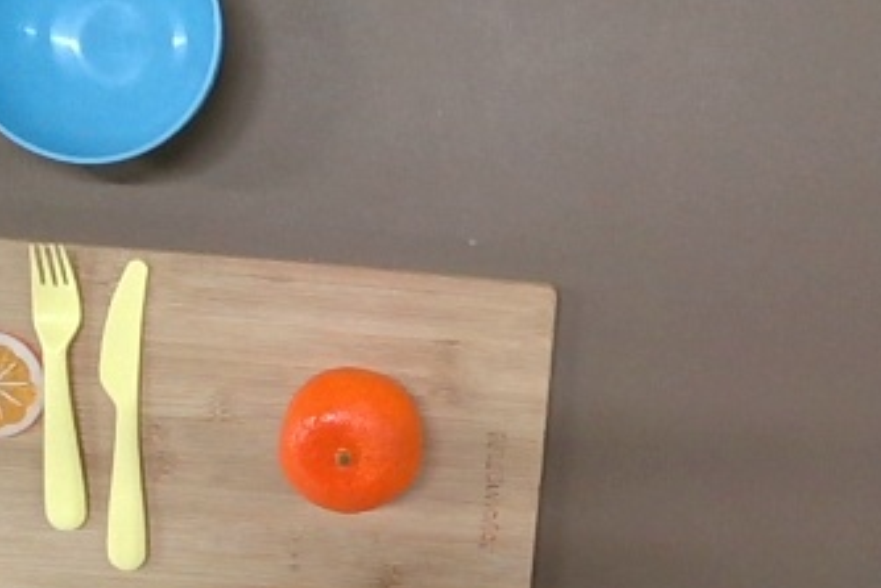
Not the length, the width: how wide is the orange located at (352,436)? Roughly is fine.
0.07 meters
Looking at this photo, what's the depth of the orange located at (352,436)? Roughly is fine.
0.51 meters
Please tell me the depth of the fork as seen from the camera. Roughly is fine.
0.55 meters
